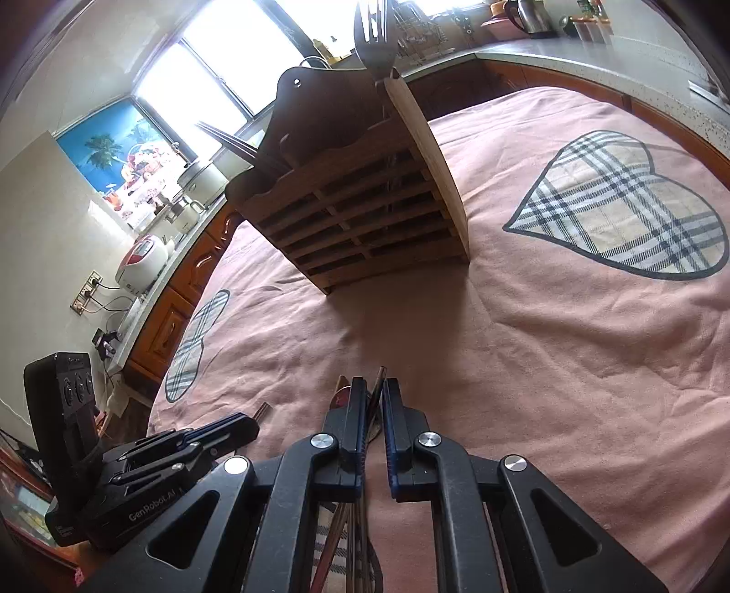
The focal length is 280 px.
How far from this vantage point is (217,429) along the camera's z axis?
15.6cm

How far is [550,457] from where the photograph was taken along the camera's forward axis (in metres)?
0.095

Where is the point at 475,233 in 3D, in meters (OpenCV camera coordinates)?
(0.084, -0.064, 0.208)

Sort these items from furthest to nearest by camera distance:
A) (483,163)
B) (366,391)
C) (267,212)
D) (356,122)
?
(483,163)
(267,212)
(356,122)
(366,391)

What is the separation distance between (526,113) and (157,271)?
58.08 inches

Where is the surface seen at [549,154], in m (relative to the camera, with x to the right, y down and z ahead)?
(0.182, -0.161, 0.210)

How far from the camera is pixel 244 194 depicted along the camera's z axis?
192mm

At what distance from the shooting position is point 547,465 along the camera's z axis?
0.093 m

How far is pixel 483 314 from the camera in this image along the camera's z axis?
0.535ft

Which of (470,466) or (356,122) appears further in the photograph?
(356,122)

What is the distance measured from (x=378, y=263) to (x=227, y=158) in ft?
7.277

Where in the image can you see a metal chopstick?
(378, 393)

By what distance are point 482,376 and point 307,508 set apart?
0.381 feet

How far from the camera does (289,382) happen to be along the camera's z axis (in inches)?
8.59

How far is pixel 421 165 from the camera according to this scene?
144 millimetres

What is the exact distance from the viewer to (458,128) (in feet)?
1.151

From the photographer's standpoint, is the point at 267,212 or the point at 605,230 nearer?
the point at 605,230

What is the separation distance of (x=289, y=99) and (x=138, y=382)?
1.164 metres
